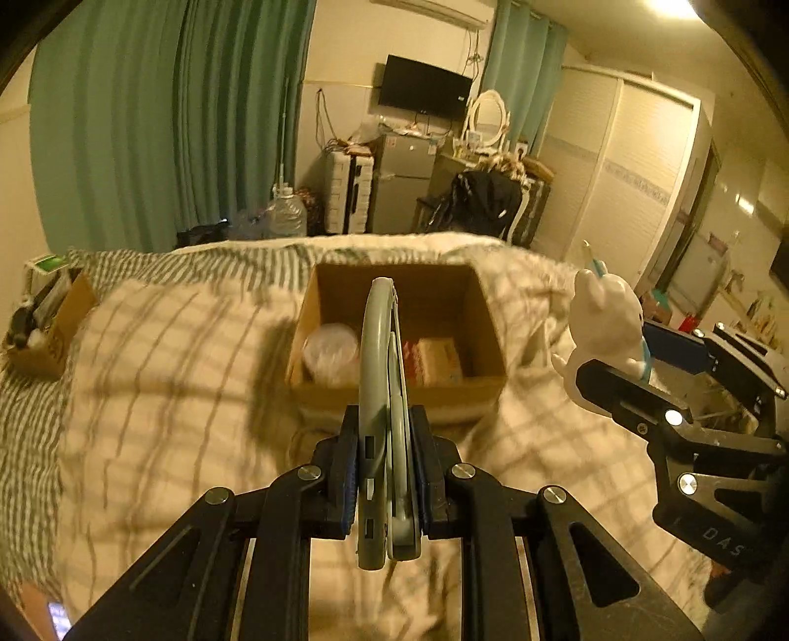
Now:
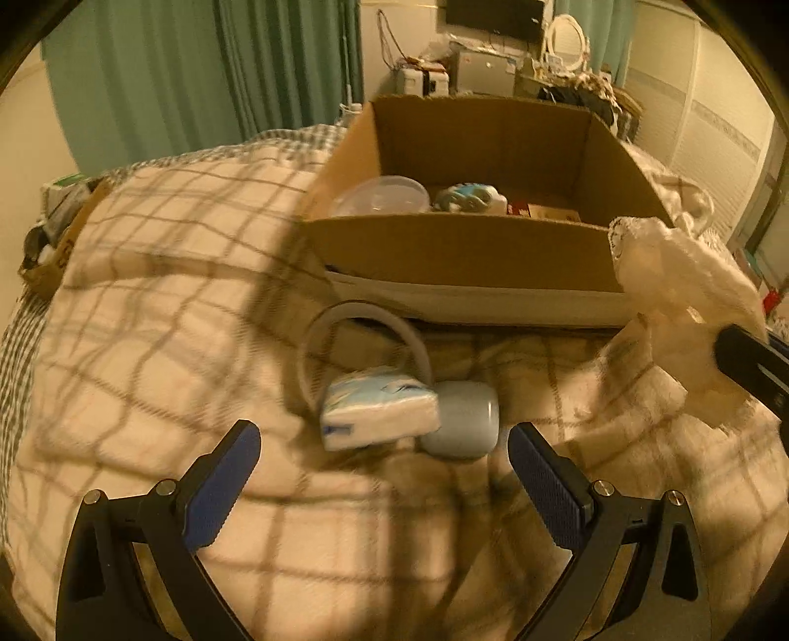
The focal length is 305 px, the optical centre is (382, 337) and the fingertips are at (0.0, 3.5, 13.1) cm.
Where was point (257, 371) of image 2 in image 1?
[262, 464]
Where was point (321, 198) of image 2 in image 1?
[293, 365]
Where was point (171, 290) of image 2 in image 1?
[193, 410]
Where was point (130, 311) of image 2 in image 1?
[164, 423]
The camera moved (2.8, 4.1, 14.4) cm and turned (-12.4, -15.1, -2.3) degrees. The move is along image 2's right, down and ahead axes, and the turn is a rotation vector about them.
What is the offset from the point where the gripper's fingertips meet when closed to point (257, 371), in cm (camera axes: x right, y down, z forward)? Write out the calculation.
In image 1: (262, 464)
Lens distortion: too large to triangulate
Depth ≈ 17.3 cm
Right of the camera ≈ -7.6 cm
Down from the camera ≈ 2.0 cm
Offset = (right, down, depth) - fingertips = (-7.6, 2.0, 17.3) - (0.0, 3.5, 13.1) = (-7.6, -1.5, 4.2) cm
Between the fingers? no
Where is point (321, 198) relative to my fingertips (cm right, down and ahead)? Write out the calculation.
In image 1: (293, 365)
Lens distortion: too large to triangulate
Depth ≈ 16.0 cm
Right of the camera ≈ -3.5 cm
Down from the camera ≈ -8.0 cm
Offset = (right, down, depth) - fingertips = (-3.5, -8.0, 16.0) - (0.0, 3.5, 13.1) = (-3.5, -11.5, 2.9) cm
Between the fingers? no
